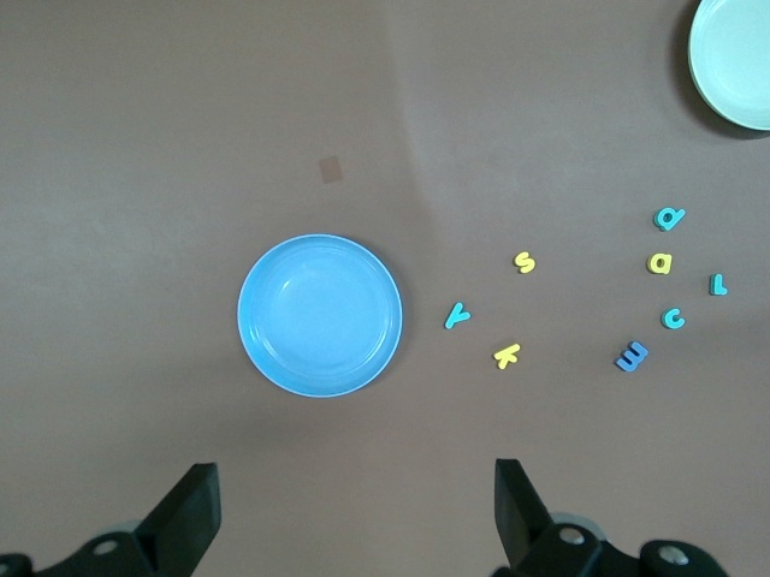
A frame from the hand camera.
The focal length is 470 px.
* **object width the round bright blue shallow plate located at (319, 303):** 0.196 meters
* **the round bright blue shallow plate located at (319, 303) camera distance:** 0.577 meters
